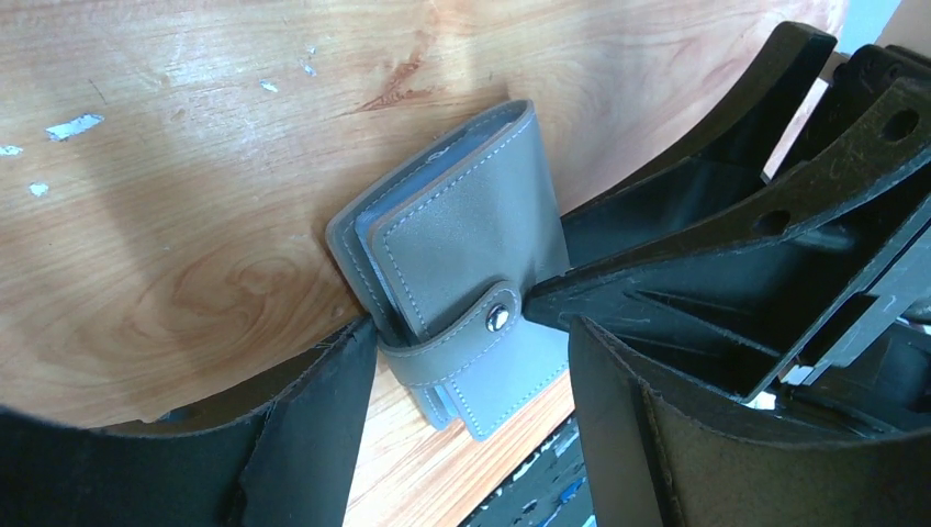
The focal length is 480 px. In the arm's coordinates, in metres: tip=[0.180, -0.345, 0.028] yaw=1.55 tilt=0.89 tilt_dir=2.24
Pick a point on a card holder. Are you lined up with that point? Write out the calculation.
Card holder: pixel (472, 231)
Spot straight below the gripper: (468, 323)
Error right in the picture ≈ 0.003 m
Error up in the picture ≈ 0.029 m
Picture right, in the arm's axes = (cos(yaw), sin(yaw)) = (cos(1.55), sin(1.55)) = (0.021, 1.000)
Picture up, in the arm's axes = (-sin(yaw), cos(yaw)) = (-1.000, 0.021)
Move = error right × picture right + error up × picture up = 0.003 × (0.021, 1.000) + 0.029 × (-1.000, 0.021) = (-0.029, 0.004) m
New position = tip + move = (0.180, -0.345) + (-0.029, 0.004) = (0.151, -0.341) m
Distance to move = √((-0.029)² + 0.004²) = 0.029 m
Lined up (within 0.02 m)? 0.029 ≥ 0.02, so no
